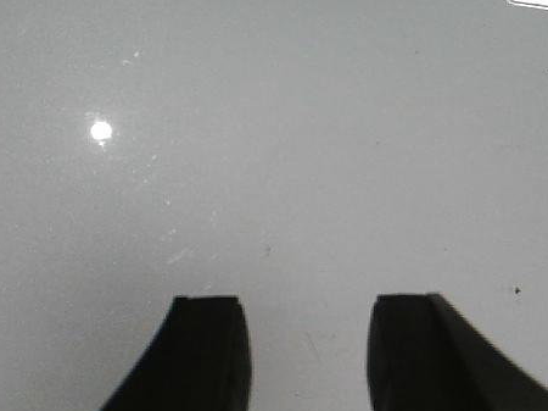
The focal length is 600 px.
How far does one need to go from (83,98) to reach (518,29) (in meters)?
0.318

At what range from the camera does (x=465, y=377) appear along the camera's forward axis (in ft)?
0.278

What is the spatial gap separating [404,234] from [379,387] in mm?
268

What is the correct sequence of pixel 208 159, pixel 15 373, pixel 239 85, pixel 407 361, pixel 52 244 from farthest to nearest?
pixel 239 85 > pixel 208 159 > pixel 52 244 > pixel 15 373 > pixel 407 361

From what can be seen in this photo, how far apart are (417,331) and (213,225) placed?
0.874ft

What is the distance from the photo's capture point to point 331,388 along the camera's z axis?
12.84 inches

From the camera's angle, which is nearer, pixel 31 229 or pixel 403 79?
pixel 31 229

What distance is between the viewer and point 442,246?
0.365 metres

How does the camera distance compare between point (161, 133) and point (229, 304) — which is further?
point (161, 133)

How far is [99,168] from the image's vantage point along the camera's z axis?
0.371 meters

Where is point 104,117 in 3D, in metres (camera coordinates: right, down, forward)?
(-0.108, -0.056, 0.386)

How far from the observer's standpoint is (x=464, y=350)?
0.091 m

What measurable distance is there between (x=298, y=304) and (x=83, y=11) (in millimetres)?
253

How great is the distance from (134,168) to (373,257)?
0.510 ft

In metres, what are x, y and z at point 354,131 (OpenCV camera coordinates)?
(0.054, -0.049, 0.395)

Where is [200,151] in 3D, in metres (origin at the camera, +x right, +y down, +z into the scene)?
(-0.047, -0.034, 0.381)

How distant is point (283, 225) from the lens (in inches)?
14.30

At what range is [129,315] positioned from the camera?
0.335 meters

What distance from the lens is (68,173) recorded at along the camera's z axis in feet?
1.207

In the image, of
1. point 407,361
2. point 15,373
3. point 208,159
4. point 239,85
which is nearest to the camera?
point 407,361

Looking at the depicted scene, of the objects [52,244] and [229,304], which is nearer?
[229,304]

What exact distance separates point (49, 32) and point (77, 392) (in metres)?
0.238

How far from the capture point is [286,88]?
406 millimetres
